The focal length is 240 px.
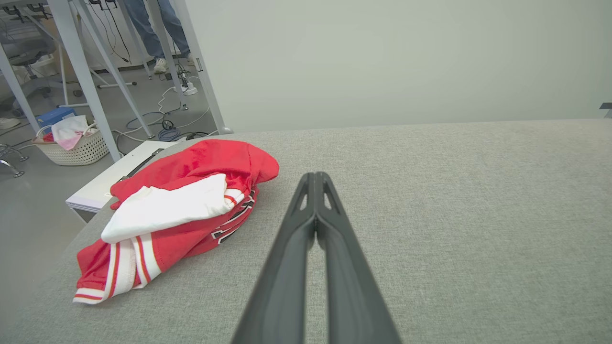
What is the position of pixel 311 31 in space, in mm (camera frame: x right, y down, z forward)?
(17, -322, 563)

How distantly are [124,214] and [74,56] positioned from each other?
3.064ft

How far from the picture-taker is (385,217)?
26.7 centimetres

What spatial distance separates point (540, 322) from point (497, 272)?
0.046m

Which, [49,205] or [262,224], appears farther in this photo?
[49,205]

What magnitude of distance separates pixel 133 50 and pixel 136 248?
9.427 ft

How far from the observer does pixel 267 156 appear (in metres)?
0.274

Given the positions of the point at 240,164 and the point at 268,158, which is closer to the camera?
the point at 240,164

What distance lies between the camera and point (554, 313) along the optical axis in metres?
0.179

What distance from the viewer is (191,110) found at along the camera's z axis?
5.102ft

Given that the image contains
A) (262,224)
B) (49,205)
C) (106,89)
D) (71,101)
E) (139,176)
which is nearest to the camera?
(262,224)

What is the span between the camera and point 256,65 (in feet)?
2.046

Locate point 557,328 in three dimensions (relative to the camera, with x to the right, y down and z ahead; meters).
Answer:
(0.204, 0.133, 0.171)

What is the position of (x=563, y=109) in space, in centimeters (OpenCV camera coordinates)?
(75.3, -15.9, 63.8)

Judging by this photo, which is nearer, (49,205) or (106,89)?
(49,205)

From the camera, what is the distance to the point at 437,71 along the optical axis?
1.973 ft

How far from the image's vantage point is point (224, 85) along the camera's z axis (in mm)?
668

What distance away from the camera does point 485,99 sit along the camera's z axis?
639 mm

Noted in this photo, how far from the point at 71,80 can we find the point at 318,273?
284.0 centimetres

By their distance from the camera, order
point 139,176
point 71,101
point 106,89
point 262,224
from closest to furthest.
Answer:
1. point 262,224
2. point 139,176
3. point 71,101
4. point 106,89

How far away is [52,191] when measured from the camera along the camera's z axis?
1.005m

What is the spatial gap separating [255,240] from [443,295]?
0.190m

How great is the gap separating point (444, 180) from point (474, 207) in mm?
49
